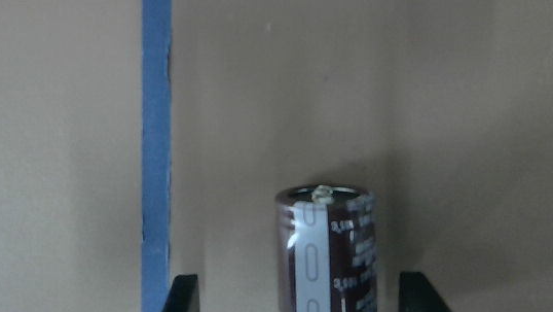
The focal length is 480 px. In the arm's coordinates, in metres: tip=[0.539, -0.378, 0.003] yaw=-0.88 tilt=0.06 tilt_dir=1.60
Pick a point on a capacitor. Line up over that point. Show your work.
Capacitor: pixel (330, 283)
Going straight down, the gripper lands at: (296, 296)
Error right in the image ≈ 0.009 m
Error up in the image ≈ 0.015 m
Image right, in the arm's axes = (cos(yaw), sin(yaw)) = (cos(-0.88), sin(-0.88)) = (0.637, -0.771)
Image up, in the arm's axes = (-sin(yaw), cos(yaw)) = (0.771, 0.637)
Move = error right × image right + error up × image up = 0.009 × (0.637, -0.771) + 0.015 × (0.771, 0.637) = (0.017, 0.003) m
New position = tip + move = (0.539, -0.378) + (0.017, 0.003) = (0.556, -0.375) m
Distance to move = √(0.017² + 0.003²) = 0.017 m
Already lined up (within 0.02 m)? 0.017 < 0.02, so yes
